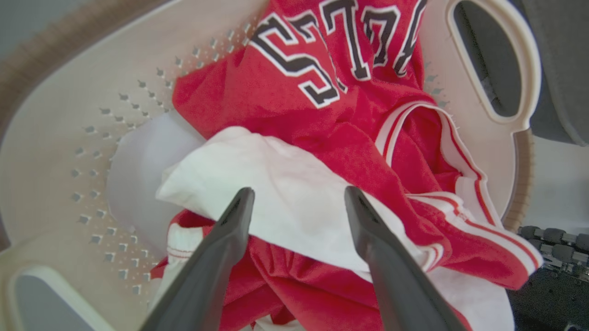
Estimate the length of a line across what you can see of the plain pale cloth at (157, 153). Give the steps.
Physical size ≈ 9.6 cm
Opposite edges: (131, 226), (172, 111)
Size in the image = √((172 - 131)² + (226 - 111)²) = 122 px
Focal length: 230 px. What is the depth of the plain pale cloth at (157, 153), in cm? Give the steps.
Depth = focal length × physical size / size in the image = 230 × 9.6 / 122 = 18.1 cm
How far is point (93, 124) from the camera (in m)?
0.135
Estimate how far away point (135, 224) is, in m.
0.174
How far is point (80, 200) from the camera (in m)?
0.144
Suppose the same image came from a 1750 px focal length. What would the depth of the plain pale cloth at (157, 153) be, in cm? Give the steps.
Depth = focal length × physical size / size in the image = 1750 × 9.6 / 122 = 137.7 cm
